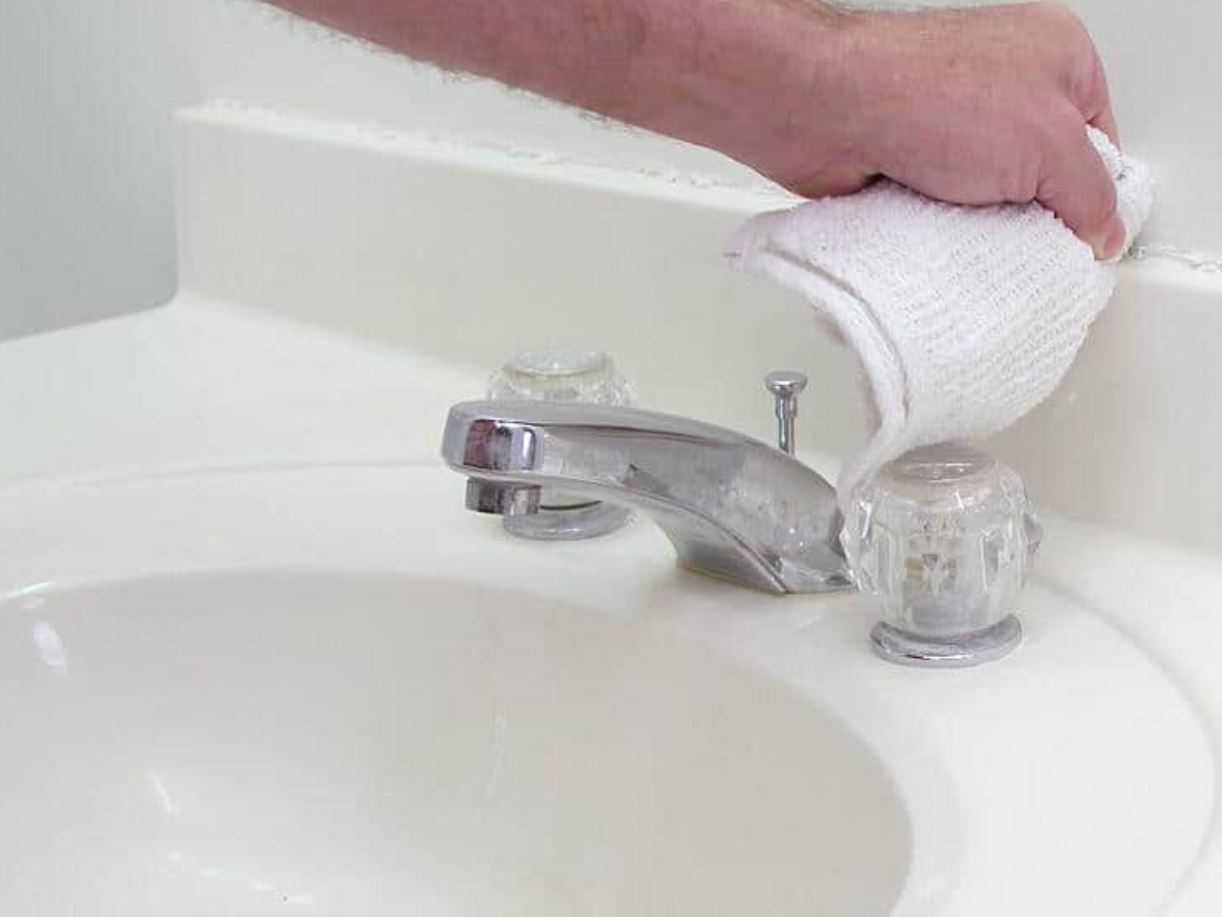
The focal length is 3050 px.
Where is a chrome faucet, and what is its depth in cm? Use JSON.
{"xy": [663, 481], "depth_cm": 94.0}
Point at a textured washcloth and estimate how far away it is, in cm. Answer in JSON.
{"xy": [944, 301], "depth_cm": 88.5}
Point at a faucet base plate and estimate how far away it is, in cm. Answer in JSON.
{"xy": [945, 647], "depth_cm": 92.7}
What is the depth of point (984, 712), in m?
0.893
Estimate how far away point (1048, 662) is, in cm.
92.1
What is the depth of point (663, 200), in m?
1.108
